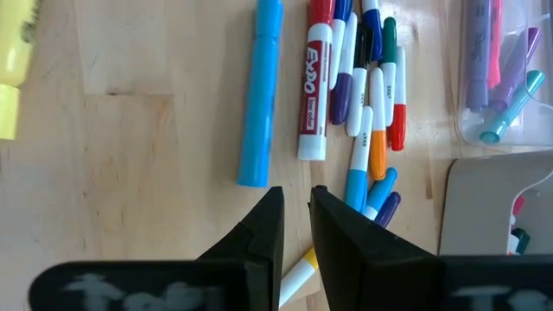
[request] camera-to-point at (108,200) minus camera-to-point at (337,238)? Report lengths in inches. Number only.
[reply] 2.6
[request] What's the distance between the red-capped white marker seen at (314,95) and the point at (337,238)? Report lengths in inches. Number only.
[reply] 4.8
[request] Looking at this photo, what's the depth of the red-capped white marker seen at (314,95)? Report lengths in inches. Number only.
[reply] 7.3
